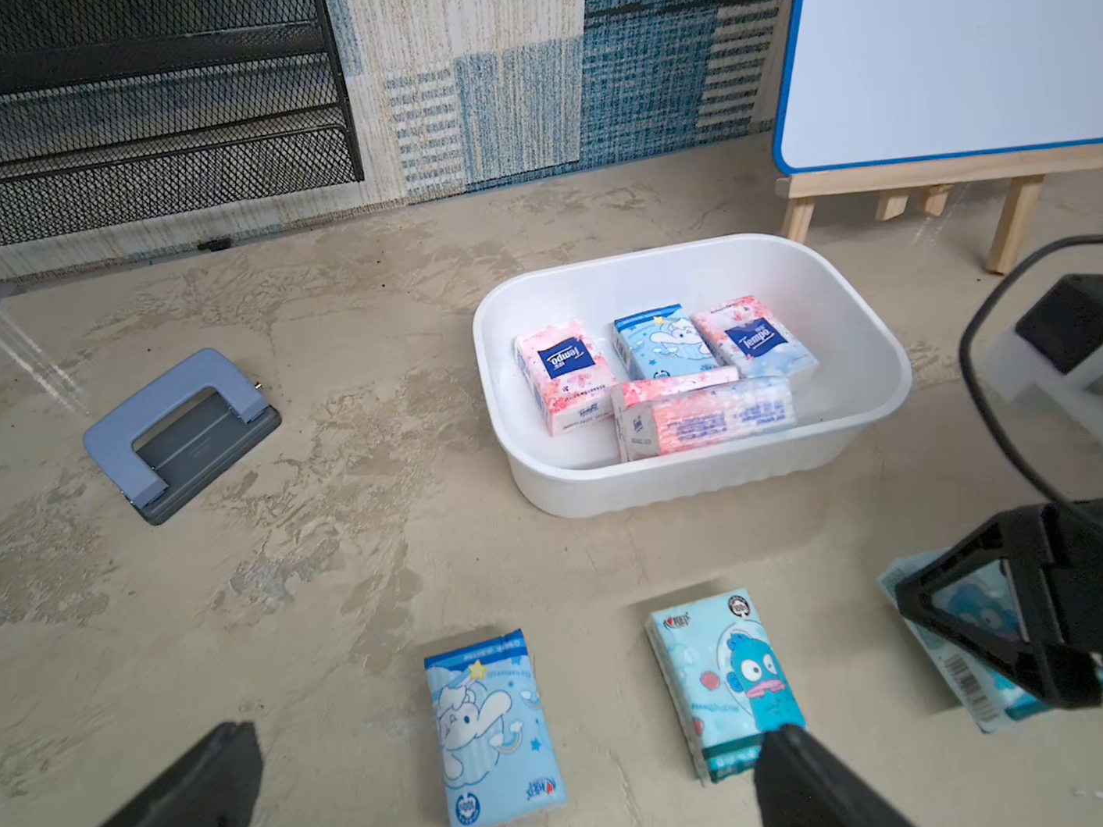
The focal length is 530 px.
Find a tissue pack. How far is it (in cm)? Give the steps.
Position in the image: (710, 643)
Endpoints: (673, 701), (780, 663)
Size in the image = √((780 − 673)² + (701 − 663)²) = 114 px
Physical size ≈ 5.2 cm
Distance from the camera = focal length × physical size ÷ size in the image = 530 × 5.2 ÷ 114 = 24.2 cm
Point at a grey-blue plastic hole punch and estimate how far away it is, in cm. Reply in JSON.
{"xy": [163, 470], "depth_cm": 34.9}
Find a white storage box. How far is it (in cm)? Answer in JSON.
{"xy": [574, 479], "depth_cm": 26.3}
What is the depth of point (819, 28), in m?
0.334
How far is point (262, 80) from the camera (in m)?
0.459
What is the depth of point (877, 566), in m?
0.297
